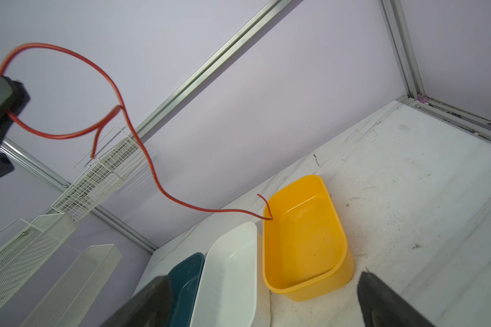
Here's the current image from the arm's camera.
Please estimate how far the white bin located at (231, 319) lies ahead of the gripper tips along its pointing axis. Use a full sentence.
The white bin located at (231, 319) lies ahead of the gripper tips, along the gripper axis, by 18.1 cm.
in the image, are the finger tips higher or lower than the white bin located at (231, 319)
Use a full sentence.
In the image, the finger tips appear higher than the white bin located at (231, 319).
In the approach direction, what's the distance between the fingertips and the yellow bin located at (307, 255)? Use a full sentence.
The yellow bin located at (307, 255) lies ahead of the gripper tips, along the gripper axis, by 23.0 cm.
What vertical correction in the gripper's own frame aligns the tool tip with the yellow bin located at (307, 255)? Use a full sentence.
In the end effector's frame, the vertical correction needed to align with the yellow bin located at (307, 255) is 24.3 cm down.
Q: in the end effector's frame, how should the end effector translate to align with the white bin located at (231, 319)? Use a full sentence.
In its own frame, the gripper should go toward the white bin located at (231, 319) by 6.3 cm left and 36.4 cm down.
